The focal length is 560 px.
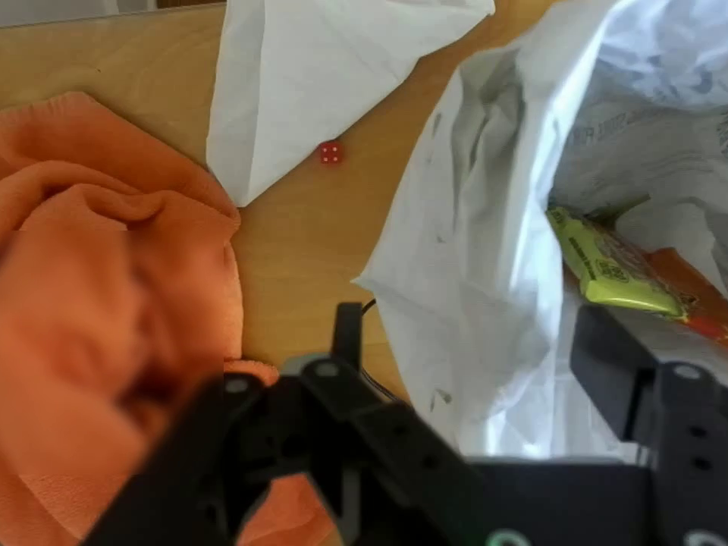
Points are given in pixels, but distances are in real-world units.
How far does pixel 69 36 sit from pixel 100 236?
0.500 ft

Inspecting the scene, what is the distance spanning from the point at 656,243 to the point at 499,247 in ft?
1.02

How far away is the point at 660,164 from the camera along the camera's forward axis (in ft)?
1.23

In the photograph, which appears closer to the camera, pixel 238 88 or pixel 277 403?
pixel 277 403

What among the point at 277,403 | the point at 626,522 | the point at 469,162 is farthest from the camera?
the point at 469,162

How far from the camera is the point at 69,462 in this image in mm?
350

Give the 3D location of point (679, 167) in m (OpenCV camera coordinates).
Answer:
(0.209, -0.070, 0.368)

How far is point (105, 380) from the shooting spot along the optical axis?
0.37 m

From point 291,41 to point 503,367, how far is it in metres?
0.30

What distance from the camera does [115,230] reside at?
36.9 cm

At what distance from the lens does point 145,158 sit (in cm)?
40.5

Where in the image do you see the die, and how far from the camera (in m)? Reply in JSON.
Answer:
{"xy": [331, 152], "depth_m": 0.404}

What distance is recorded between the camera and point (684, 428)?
0.308ft

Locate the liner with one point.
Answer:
(475, 287)

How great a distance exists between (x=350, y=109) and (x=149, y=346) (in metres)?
0.22

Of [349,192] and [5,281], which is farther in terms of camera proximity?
[349,192]

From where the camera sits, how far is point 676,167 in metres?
0.37

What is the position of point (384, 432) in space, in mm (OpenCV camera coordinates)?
(3, 27, 93)

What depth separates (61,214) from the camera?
0.36 m

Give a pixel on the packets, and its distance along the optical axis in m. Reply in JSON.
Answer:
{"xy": [605, 265], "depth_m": 0.327}
